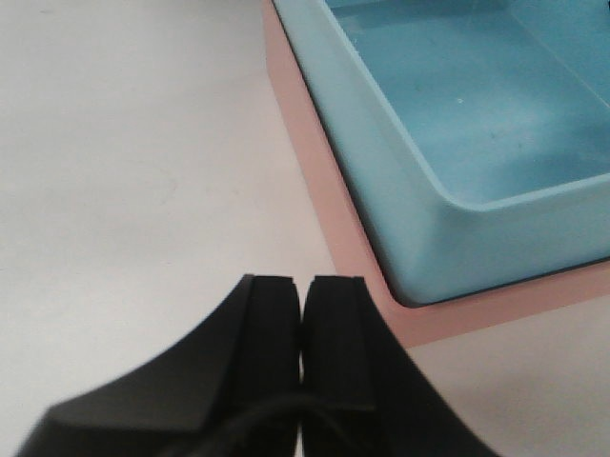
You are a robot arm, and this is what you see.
Range to the spot at [493, 211]?
(a) 479mm (b) 180mm (c) 294mm
Answer: (b)
The spot at [493, 211] and the spot at [414, 67]: distance?
(a) 267mm (b) 558mm (c) 807mm (d) 386mm
Answer: (a)
camera-to-spot at [414, 67] minus camera-to-spot at [224, 410]?
(a) 350mm (b) 162mm
Answer: (a)
What is the distance between the camera and the spot at [226, 437]?
(a) 60mm (b) 85mm
Answer: (a)
Where along the depth axis is the spot at [366, 45], counting from the camera?
(a) 89mm (b) 425mm (c) 195mm (d) 929mm
Answer: (b)
